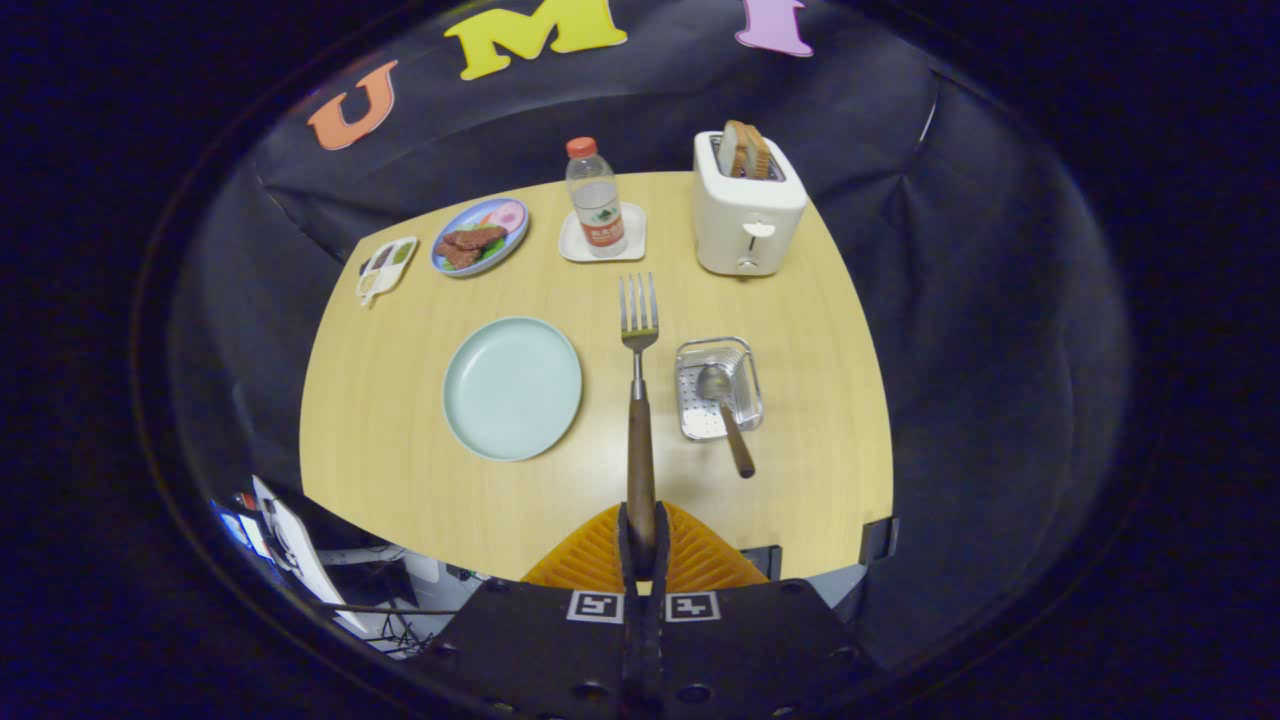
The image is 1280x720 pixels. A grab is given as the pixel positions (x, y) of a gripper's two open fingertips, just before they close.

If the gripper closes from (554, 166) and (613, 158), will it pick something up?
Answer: Yes

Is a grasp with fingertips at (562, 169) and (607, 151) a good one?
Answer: Yes

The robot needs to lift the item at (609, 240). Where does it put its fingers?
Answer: [[558, 164], [610, 157]]

